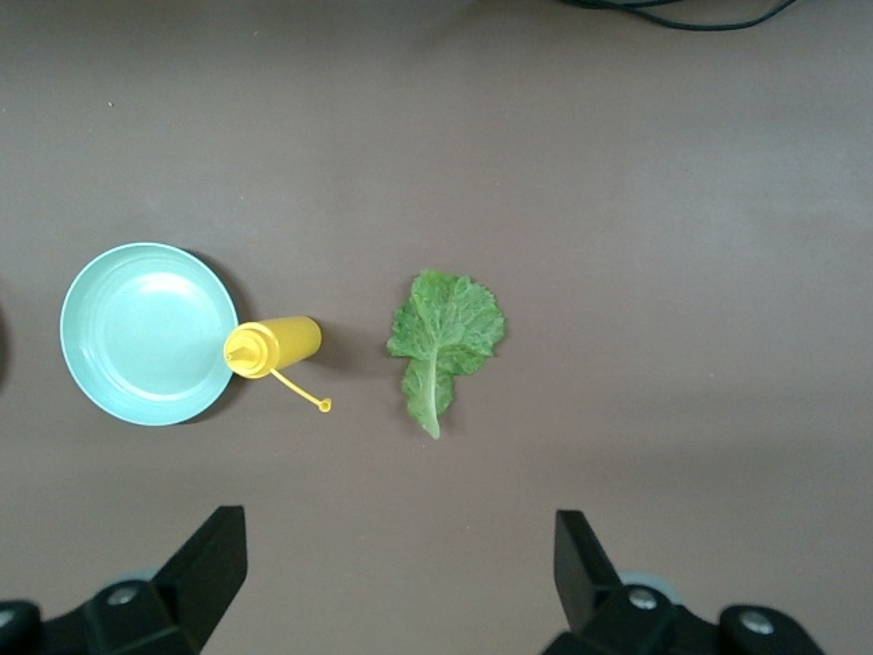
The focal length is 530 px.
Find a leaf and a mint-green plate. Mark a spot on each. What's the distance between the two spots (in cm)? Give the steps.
Leaf: pixel (450, 326), depth ≈ 55.4 cm
Mint-green plate: pixel (146, 314), depth ≈ 58.5 cm
Difference in the image plane ≈ 33.9 cm
Depth difference = 58.5 − 55.4 = 3.1 cm
Total distance = √(difference in the image plane² + depth difference²) = √(33.9² + 3.1²) = 34.0 cm
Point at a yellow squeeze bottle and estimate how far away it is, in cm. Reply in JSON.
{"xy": [259, 347], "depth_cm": 43.5}
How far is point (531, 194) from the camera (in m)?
0.555
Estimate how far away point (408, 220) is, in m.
0.565
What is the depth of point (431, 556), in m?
0.594
